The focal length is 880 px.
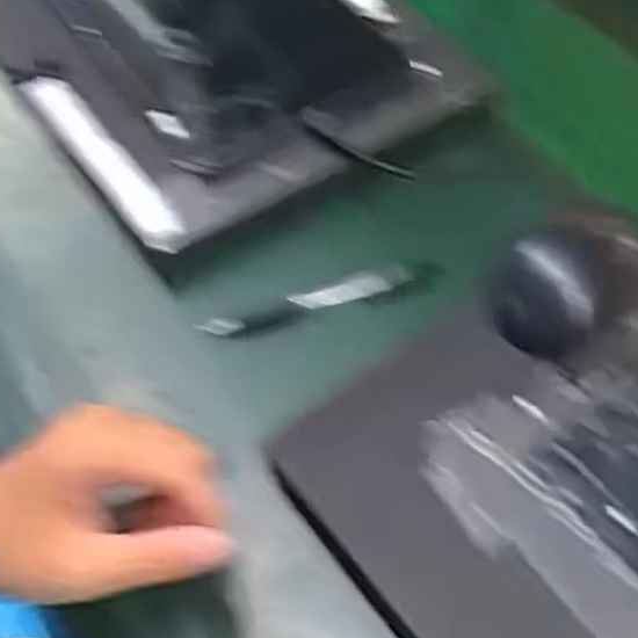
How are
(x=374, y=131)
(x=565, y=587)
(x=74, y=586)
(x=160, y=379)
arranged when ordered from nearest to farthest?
(x=74, y=586) < (x=565, y=587) < (x=160, y=379) < (x=374, y=131)

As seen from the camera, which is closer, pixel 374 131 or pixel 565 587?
pixel 565 587

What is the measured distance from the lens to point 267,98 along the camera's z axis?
0.546 m

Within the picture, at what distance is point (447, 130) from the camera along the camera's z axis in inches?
21.21

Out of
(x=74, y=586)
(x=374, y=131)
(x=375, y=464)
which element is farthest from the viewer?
(x=374, y=131)

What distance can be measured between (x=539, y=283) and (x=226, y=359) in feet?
0.574

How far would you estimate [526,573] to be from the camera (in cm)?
38.9

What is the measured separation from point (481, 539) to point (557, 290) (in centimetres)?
13.9

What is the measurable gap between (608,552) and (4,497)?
0.263 meters

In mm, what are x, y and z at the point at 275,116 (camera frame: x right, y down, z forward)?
(-27, -126, 547)

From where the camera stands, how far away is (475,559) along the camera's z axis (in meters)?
0.399

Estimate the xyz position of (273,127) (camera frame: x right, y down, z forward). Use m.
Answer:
(-0.028, -0.119, 0.545)

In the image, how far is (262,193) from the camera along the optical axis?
529mm

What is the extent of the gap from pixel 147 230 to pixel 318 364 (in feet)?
0.431

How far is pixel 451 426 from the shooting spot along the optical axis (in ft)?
1.404

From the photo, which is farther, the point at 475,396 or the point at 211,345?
the point at 211,345

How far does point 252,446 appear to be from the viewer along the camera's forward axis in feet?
1.478

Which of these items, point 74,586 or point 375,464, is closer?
point 74,586

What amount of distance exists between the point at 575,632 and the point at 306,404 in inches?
6.77

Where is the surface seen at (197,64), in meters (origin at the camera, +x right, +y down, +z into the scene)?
(-0.077, -0.163, 0.565)

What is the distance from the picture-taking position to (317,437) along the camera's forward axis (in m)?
0.443

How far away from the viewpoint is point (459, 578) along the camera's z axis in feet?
1.301

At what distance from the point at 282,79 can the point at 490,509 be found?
0.939ft
